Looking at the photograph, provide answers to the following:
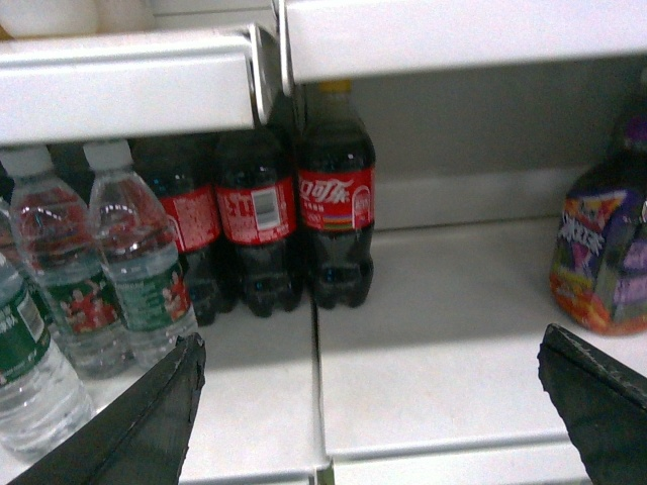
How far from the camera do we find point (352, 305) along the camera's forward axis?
44.9 centimetres

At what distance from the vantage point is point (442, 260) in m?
0.520

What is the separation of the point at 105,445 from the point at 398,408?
11.79 inches

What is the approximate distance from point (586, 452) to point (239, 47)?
0.547 feet

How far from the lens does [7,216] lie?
0.326 meters

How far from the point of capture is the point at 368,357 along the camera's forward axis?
386 mm

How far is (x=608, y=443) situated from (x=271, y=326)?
1.262 ft

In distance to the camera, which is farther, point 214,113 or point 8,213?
point 8,213

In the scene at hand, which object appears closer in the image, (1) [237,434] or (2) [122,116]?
(2) [122,116]

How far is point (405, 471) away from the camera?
30.1cm

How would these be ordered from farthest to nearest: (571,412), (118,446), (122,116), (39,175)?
(39,175), (122,116), (571,412), (118,446)

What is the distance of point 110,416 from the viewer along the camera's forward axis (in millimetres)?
71

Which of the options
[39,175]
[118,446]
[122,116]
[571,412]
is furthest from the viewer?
[39,175]

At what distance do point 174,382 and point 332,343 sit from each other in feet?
1.087

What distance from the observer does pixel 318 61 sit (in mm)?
165

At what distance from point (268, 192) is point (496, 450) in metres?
0.287

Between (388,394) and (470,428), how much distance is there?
0.070m

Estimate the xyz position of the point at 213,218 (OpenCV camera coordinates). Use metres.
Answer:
(-0.117, -0.033, 0.403)

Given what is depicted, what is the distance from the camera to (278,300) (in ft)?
1.480

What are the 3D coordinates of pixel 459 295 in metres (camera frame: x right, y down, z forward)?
(0.147, 0.050, 0.460)

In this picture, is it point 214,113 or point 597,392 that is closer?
point 597,392

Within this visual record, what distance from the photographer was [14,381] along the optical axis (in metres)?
0.278

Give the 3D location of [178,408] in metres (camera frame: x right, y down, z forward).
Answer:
(-0.032, 0.033, 0.084)
